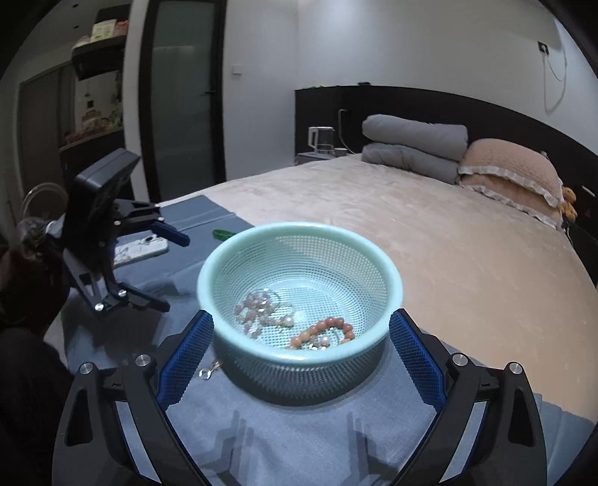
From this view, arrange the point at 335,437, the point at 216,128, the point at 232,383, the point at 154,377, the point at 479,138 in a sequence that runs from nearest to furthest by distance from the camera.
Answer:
the point at 154,377 < the point at 335,437 < the point at 232,383 < the point at 479,138 < the point at 216,128

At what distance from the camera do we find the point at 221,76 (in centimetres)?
137.6

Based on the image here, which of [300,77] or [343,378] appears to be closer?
[343,378]

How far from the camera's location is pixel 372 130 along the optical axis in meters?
1.178

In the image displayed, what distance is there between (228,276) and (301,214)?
310 millimetres

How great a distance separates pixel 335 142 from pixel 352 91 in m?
0.491

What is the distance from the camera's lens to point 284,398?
0.183 metres

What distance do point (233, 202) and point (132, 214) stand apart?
15.99 inches

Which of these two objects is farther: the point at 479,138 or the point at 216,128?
the point at 216,128

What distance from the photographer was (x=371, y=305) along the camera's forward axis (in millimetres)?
243

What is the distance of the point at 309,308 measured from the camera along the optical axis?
27.8 centimetres

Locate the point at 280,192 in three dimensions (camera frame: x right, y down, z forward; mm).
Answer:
(-55, -176, 699)

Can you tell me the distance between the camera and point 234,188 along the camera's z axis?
74.1 cm

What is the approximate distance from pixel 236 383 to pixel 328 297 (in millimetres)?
159

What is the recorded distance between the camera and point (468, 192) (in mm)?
859

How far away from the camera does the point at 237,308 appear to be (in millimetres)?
264

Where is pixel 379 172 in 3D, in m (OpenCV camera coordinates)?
(0.391, -0.369, 1.018)

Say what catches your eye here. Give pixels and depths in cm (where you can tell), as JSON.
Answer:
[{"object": "pale pink bead bracelet", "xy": [254, 308]}, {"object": "kettle", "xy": [320, 139], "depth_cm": 165.8}]
